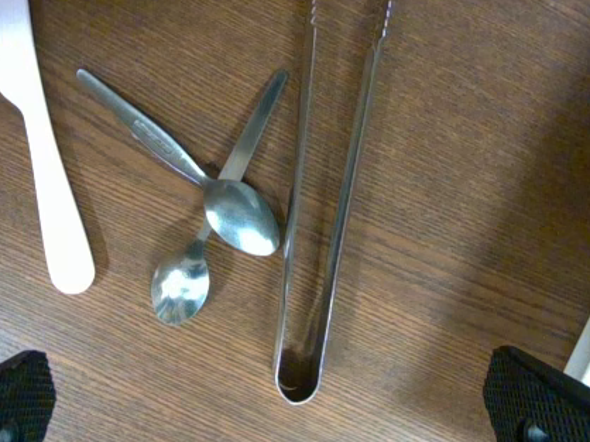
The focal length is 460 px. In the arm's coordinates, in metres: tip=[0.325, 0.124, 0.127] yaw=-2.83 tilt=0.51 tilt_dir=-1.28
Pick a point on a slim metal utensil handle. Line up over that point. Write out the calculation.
Slim metal utensil handle: pixel (297, 393)
Where the gripper would land: (265, 293)
Offset right in the picture ≈ 0.017 m
Offset up in the picture ≈ -0.049 m
Picture right, in the arm's axes = (cos(yaw), sin(yaw)) = (cos(-2.83), sin(-2.83)) = (-0.952, -0.307)
Picture up, in the arm's axes = (-sin(yaw), cos(yaw)) = (0.307, -0.952)
Move = offset right * picture right + offset up * picture up = 0.017 * (-0.952, -0.307) + (-0.049) * (0.307, -0.952) = (-0.031, 0.041) m
Goal = tip + move = (0.325, 0.124) + (-0.031, 0.041) = (0.294, 0.165) m
Distance to move = sqrt((-0.031)^2 + 0.041^2) = 0.051 m
Already lined up (within 0.02 m)? 0.051 >= 0.02, so no
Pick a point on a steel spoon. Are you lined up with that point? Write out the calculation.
Steel spoon: pixel (237, 211)
Where the gripper would land: (265, 293)
Offset right in the picture ≈ -0.014 m
Offset up in the picture ≈ 0.041 m
Picture right, in the arm's axes = (cos(yaw), sin(yaw)) = (cos(-2.83), sin(-2.83)) = (-0.952, -0.307)
Picture up, in the arm's axes = (-sin(yaw), cos(yaw)) = (0.307, -0.952)
Move = offset right * picture right + offset up * picture up = -0.014 * (-0.952, -0.307) + 0.041 * (0.307, -0.952) = (0.026, -0.035) m
Goal = tip + move = (0.325, 0.124) + (0.026, -0.035) = (0.351, 0.089) m
Distance to move = sqrt(0.026^2 + (-0.035)^2) = 0.044 m
Lined up (within 0.02 m)? 0.044 >= 0.02, so no
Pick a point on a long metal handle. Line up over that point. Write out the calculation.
Long metal handle: pixel (147, 130)
Where the gripper would land: (265, 293)
Offset right in the picture ≈ -0.061 m
Offset up in the picture ≈ 0.082 m
Picture right, in the arm's axes = (cos(yaw), sin(yaw)) = (cos(-2.83), sin(-2.83)) = (-0.952, -0.307)
Picture up, in the arm's axes = (-sin(yaw), cos(yaw)) = (0.307, -0.952)
Move = offset right * picture right + offset up * picture up = -0.061 * (-0.952, -0.307) + 0.082 * (0.307, -0.952) = (0.083, -0.059) m
Goal = tip + move = (0.325, 0.124) + (0.083, -0.059) = (0.408, 0.065) m
Distance to move = sqrt(0.083^2 + (-0.059)^2) = 0.102 m
Already lined up (within 0.02 m)? 0.102 >= 0.02, so no
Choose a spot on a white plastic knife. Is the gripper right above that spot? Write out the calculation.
White plastic knife: pixel (19, 81)
Where the gripper would land: (265, 293)
Offset right in the picture ≈ -0.125 m
Offset up in the picture ≈ 0.105 m
Picture right, in the arm's axes = (cos(yaw), sin(yaw)) = (cos(-2.83), sin(-2.83)) = (-0.952, -0.307)
Picture up, in the arm's axes = (-sin(yaw), cos(yaw)) = (0.307, -0.952)
Move = offset right * picture right + offset up * picture up = -0.125 * (-0.952, -0.307) + 0.105 * (0.307, -0.952) = (0.151, -0.062) m
Goal = tip + move = (0.325, 0.124) + (0.151, -0.062) = (0.476, 0.062) m
Distance to move = sqrt(0.151^2 + (-0.062)^2) = 0.163 m
Lined up (within 0.02 m)? 0.163 >= 0.02, so no
